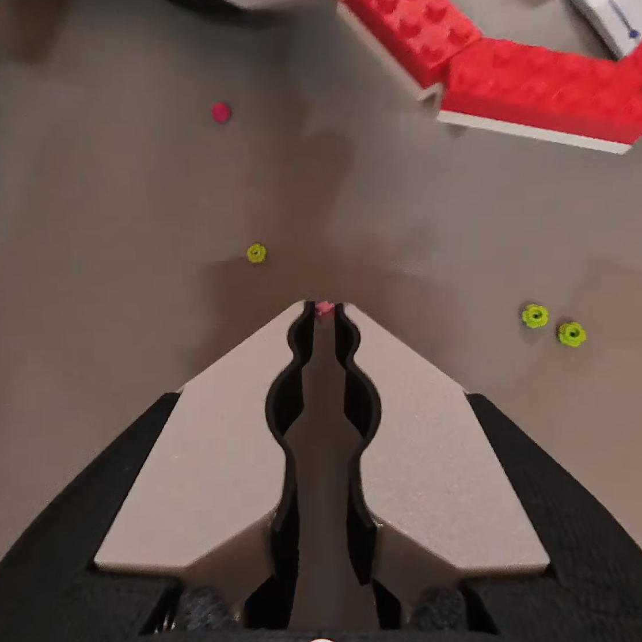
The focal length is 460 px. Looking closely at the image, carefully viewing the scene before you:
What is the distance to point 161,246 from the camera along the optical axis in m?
0.196

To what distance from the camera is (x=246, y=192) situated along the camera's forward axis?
0.192 meters

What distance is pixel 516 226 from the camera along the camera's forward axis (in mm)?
161

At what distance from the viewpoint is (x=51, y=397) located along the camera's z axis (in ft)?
0.629

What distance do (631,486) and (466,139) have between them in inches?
5.03

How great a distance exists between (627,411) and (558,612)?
10.4 centimetres

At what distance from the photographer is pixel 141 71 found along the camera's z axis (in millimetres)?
223

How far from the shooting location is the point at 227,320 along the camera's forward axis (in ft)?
0.591

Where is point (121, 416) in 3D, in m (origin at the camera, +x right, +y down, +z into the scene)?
(-0.079, 0.038, 0.181)

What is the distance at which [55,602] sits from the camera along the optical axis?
0.058 meters

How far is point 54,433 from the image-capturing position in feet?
0.614

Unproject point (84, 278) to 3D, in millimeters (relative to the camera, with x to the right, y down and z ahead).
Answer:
(-102, -17, 202)

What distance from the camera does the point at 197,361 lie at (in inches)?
7.05

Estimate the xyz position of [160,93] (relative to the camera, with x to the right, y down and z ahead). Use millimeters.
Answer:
(-73, -101, 216)
